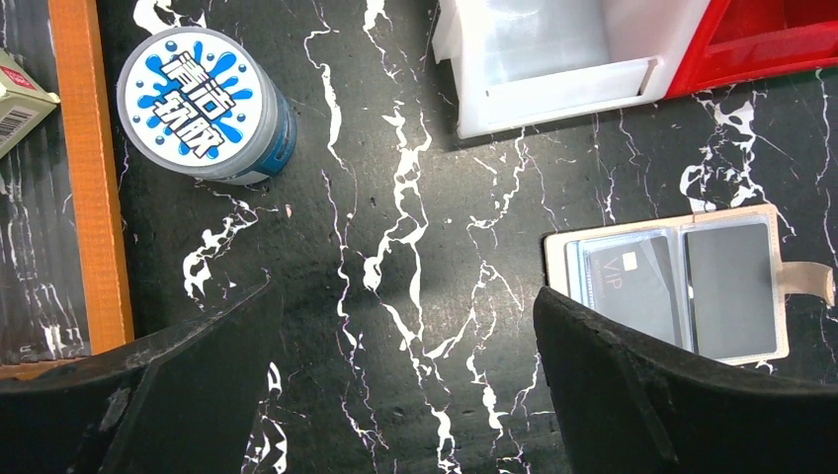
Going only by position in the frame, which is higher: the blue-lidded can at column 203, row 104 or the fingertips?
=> The blue-lidded can at column 203, row 104.
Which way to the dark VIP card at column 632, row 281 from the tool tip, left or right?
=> Right.
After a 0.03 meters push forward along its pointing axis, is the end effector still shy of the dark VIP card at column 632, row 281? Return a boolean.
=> True
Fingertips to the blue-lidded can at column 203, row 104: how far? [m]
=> 0.123 meters.
